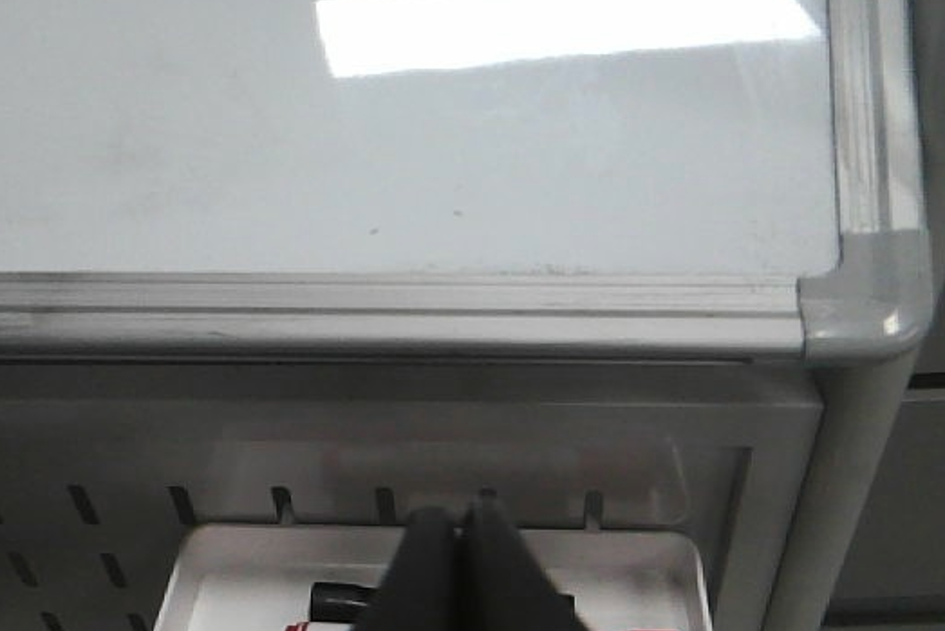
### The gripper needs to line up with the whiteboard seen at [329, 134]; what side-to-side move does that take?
0.034 m left

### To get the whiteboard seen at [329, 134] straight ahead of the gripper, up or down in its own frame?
up

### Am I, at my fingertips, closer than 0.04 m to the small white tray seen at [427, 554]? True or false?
true

